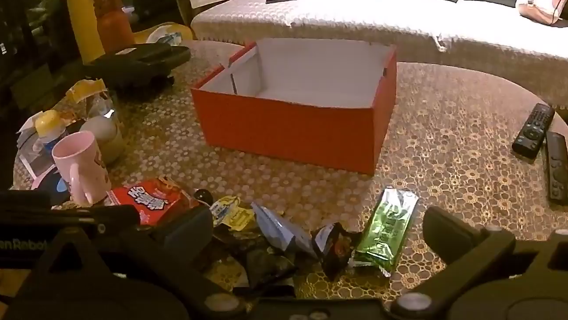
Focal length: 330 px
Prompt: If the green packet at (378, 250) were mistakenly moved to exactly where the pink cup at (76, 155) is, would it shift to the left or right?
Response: left

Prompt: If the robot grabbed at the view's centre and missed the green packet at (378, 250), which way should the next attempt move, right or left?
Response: right

